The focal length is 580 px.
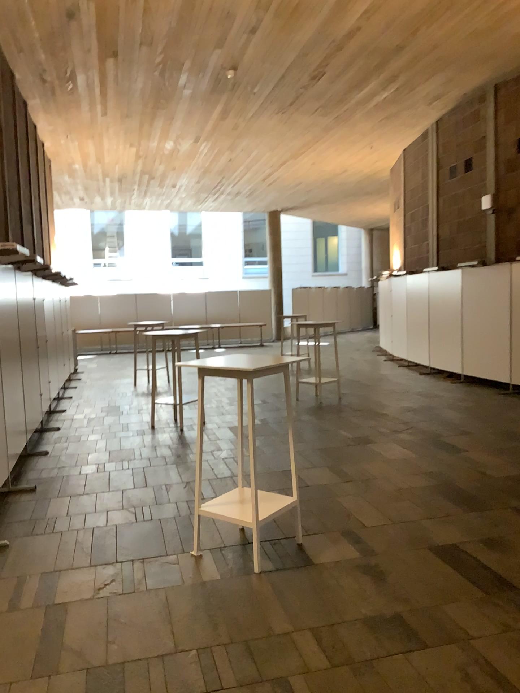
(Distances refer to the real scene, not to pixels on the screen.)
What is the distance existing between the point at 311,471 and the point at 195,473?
1.75 m

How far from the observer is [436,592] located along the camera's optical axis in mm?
2947

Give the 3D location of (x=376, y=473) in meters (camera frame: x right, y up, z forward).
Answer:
(0.98, -1.12, 4.80)

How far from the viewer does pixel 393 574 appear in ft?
10.4

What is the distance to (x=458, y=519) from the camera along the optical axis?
386 centimetres

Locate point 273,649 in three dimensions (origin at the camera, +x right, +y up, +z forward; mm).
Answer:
(65, -1370, 2541)

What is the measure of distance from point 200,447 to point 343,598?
3.95ft

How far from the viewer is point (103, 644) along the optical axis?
2617mm

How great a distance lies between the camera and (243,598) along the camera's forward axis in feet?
9.71

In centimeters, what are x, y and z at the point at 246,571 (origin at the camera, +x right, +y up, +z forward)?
(-7, -131, 324)

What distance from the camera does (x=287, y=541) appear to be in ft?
11.8

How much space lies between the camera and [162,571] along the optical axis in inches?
129

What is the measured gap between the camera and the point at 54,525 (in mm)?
4004

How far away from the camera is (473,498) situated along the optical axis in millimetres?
4211
